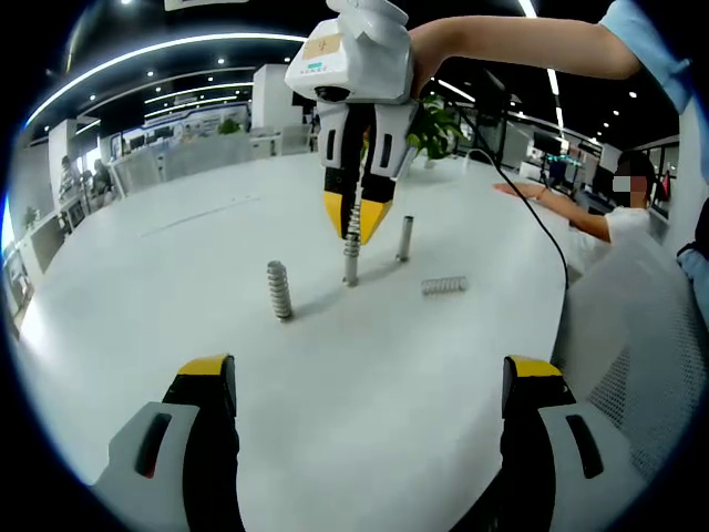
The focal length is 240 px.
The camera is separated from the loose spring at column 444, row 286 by 25 cm.
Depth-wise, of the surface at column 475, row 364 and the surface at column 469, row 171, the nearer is the surface at column 475, row 364.
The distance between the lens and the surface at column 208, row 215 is 40 cm.
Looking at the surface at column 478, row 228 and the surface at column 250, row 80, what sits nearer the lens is the surface at column 478, row 228.
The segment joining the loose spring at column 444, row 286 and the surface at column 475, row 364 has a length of 10 cm.
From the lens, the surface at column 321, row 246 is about 32 cm away.
